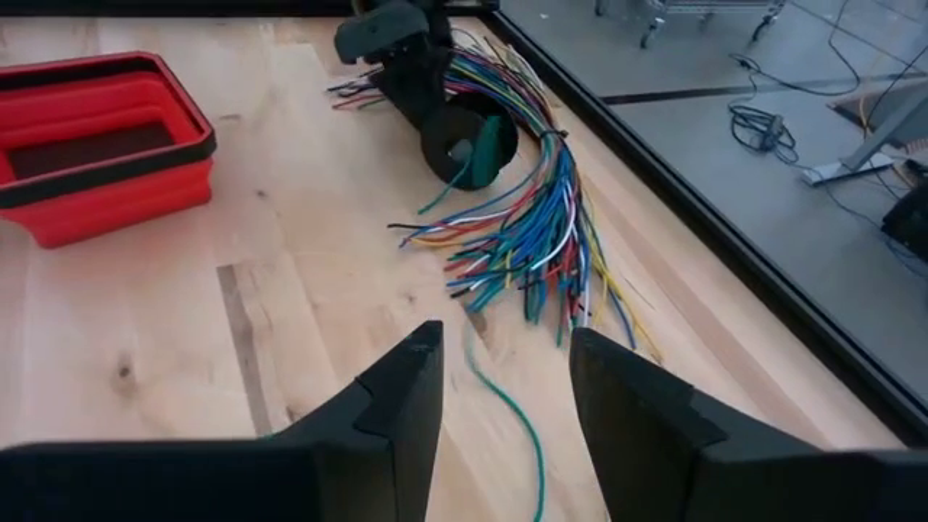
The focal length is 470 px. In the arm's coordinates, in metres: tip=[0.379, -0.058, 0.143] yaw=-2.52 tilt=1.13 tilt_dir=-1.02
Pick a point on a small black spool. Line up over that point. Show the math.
Small black spool: at (453, 125)
Going straight down, the gripper lands: below the image
Error right in the image ≈ -0.008 m
Error up in the image ≈ 0.253 m
Image right, in the arm's axes = (cos(yaw), sin(yaw)) = (cos(-2.52), sin(-2.52)) = (-0.813, -0.582)
Image up, in the arm's axes = (-sin(yaw), cos(yaw)) = (0.582, -0.813)
Move = error right · image right + error up · image up = -0.008 · (-0.813, -0.582) + 0.253 · (0.582, -0.813) = (0.154, -0.201) m
New position = tip + move = (0.379, -0.058) + (0.154, -0.201) = (0.533, -0.259) m
Distance to move = √(0.154² + (-0.201)²) = 0.253 m
Lined up before moving (within 0.02 m)? 0.253 ≥ 0.02, so no
